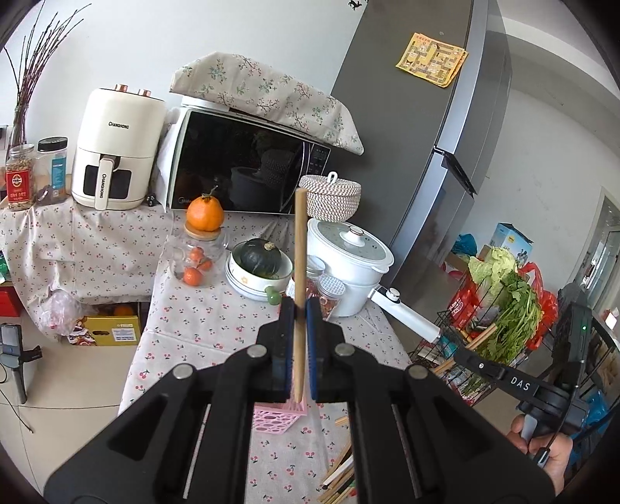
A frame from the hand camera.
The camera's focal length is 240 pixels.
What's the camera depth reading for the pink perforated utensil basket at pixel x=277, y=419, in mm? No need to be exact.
Maybe 246 millimetres.

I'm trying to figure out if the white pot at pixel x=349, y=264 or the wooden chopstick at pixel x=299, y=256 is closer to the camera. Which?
Looks like the wooden chopstick.

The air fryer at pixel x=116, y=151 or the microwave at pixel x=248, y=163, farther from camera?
The farther one is the microwave.

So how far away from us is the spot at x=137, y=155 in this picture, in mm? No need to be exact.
Somewhere near 444 millimetres.

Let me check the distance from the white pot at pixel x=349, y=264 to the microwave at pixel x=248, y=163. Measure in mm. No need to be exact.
I get 355 millimetres.

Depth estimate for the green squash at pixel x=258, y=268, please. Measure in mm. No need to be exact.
Close to 520 millimetres.

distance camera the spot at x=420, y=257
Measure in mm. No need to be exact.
Roughly 846 millimetres.

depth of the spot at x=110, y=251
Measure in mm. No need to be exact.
Maybe 470 millimetres.

